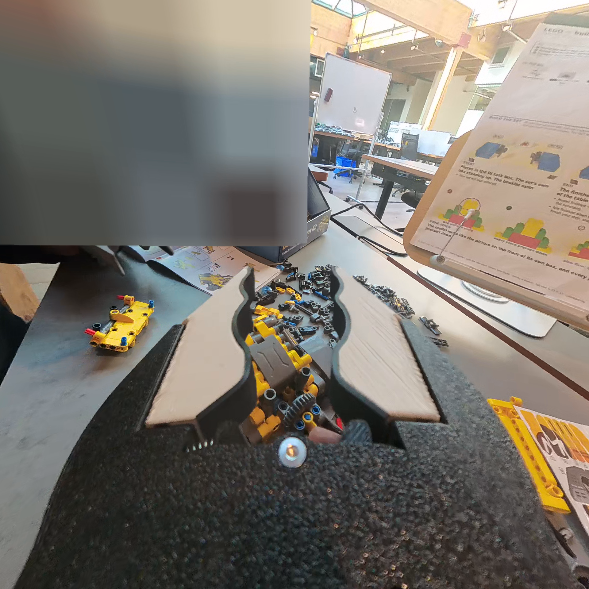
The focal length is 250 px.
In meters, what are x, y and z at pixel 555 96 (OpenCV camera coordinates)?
(0.393, -0.299, 0.372)

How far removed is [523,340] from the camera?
381mm

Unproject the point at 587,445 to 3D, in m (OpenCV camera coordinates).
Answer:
(0.296, 0.153, 0.250)

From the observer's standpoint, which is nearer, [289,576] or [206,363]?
[289,576]

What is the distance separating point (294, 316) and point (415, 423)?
27.6 centimetres

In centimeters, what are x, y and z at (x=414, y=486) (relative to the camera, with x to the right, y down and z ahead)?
(2.3, 3.6, 4.7)

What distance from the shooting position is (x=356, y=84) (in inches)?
107.52

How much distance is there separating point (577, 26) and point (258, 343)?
0.705 metres

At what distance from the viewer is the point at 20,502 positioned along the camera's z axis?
0.518 ft

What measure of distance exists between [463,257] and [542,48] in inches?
14.47

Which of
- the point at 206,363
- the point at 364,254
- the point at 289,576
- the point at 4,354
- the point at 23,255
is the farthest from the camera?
the point at 364,254

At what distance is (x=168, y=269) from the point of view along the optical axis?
39.4cm

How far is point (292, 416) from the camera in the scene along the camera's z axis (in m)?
0.161

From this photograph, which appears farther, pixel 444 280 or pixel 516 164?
pixel 444 280

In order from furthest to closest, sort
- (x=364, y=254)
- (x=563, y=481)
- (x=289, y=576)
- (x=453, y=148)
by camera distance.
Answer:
(x=364, y=254)
(x=453, y=148)
(x=563, y=481)
(x=289, y=576)

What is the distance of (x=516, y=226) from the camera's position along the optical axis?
37.0 centimetres

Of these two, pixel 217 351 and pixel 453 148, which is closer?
pixel 217 351

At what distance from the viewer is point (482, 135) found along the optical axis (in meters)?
0.396

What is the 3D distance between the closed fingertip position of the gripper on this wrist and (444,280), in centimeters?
46.5

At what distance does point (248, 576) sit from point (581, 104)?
619 millimetres

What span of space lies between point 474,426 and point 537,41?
2.201 ft

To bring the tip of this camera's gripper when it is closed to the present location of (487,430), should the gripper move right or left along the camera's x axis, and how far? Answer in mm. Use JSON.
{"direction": "right", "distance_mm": 47}

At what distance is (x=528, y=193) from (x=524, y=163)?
4.8cm

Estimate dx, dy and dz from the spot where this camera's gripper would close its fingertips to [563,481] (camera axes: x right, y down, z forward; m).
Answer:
(0.224, 0.170, 0.053)

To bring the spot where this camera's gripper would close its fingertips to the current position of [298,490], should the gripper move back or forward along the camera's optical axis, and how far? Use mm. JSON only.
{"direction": "back", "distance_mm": 106}

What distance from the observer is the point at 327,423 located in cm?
19.0

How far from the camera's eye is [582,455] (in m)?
0.238
